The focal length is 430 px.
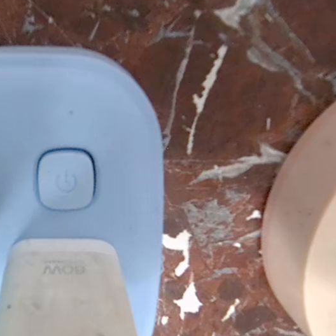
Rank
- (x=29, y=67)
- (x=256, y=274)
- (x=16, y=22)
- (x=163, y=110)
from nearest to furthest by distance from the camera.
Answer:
(x=29, y=67), (x=16, y=22), (x=163, y=110), (x=256, y=274)

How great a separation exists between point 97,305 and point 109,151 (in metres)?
0.04

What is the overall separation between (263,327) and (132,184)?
9.4 cm

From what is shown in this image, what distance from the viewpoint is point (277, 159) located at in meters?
0.16

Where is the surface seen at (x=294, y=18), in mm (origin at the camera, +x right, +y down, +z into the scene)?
(35, -41, 144)

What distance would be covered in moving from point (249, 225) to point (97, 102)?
0.261ft

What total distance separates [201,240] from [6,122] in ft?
0.28

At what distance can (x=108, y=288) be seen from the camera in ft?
0.32

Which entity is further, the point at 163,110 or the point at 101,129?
the point at 163,110

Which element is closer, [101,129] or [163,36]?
[101,129]

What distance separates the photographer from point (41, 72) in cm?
10.2

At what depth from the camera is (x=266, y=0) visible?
0.14 metres

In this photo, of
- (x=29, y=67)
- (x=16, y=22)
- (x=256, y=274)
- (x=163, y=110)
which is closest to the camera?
(x=29, y=67)

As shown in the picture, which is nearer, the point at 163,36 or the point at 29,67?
the point at 29,67

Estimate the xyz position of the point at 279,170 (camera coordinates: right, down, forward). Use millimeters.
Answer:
(34, 1, 157)

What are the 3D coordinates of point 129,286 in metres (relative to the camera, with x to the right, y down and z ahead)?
(-0.012, 0.032, 0.123)

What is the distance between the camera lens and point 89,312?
86 millimetres

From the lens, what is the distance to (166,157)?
0.15 metres

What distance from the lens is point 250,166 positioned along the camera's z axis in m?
0.16

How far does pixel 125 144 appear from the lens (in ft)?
0.37

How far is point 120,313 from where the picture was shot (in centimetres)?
8.8

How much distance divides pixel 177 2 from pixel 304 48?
0.137 feet
